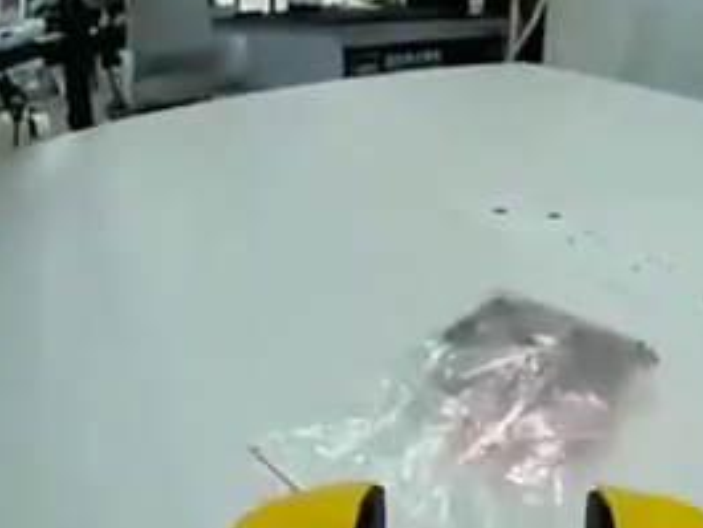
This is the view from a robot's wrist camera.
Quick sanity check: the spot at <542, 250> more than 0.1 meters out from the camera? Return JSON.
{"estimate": true}
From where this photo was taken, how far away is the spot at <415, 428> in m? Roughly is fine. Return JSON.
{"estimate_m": 0.19}
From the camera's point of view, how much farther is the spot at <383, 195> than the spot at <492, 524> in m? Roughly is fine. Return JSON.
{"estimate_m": 0.23}
